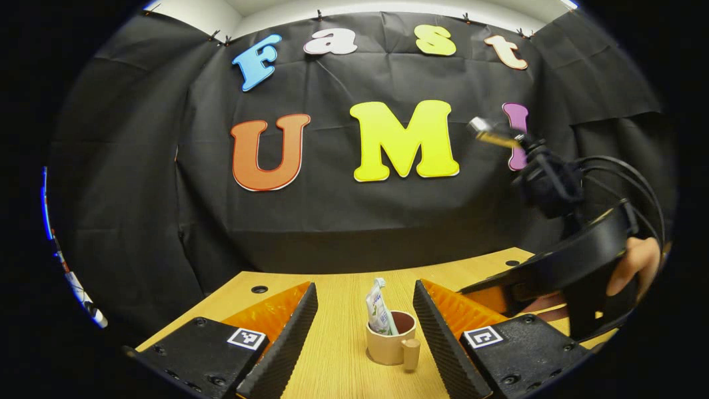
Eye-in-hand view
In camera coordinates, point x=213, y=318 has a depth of 13.5 inches.
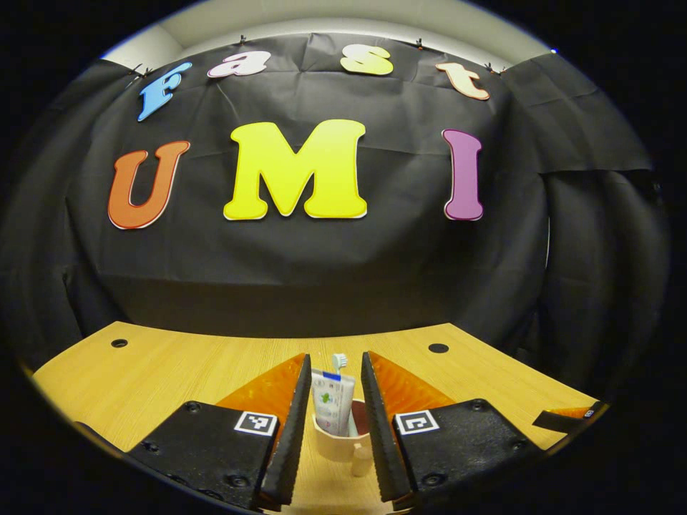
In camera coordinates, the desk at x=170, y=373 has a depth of 11.8 inches.
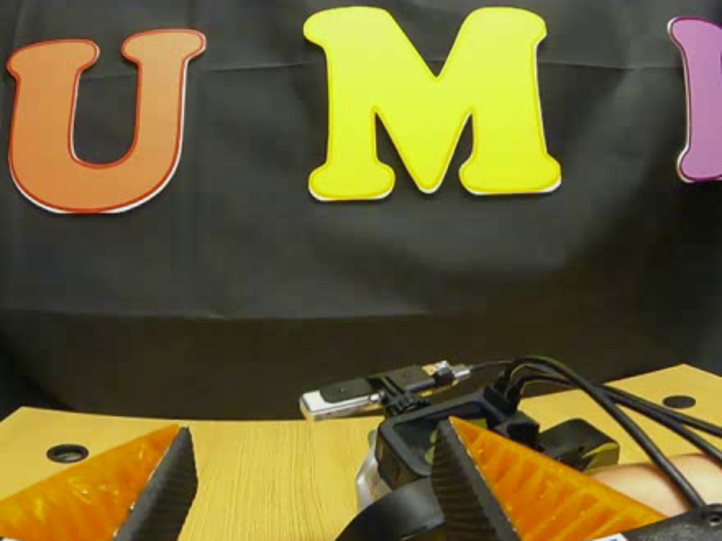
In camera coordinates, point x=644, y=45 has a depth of 26.8 inches.
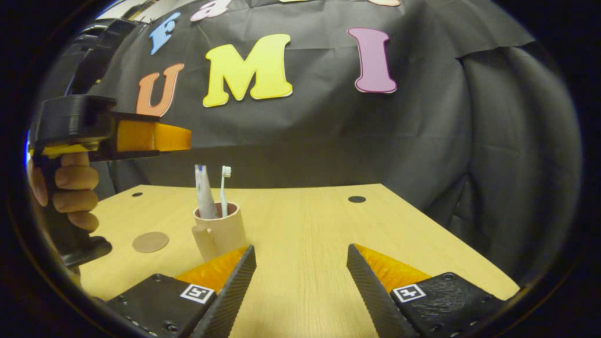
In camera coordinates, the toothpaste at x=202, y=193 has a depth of 9.6 inches.
